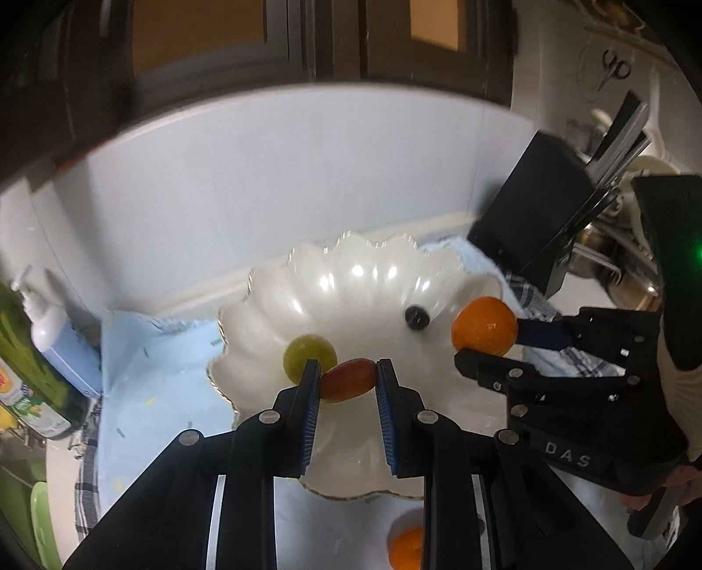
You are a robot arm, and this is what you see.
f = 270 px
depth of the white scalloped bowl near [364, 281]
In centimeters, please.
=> 32.0 centimeters
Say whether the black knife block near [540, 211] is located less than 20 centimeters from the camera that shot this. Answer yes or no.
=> no
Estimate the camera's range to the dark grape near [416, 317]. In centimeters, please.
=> 27.8 centimeters
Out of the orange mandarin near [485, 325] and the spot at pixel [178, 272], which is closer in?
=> the orange mandarin near [485, 325]
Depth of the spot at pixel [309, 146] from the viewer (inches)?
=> 9.7 inches
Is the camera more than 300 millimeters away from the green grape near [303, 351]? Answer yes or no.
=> no
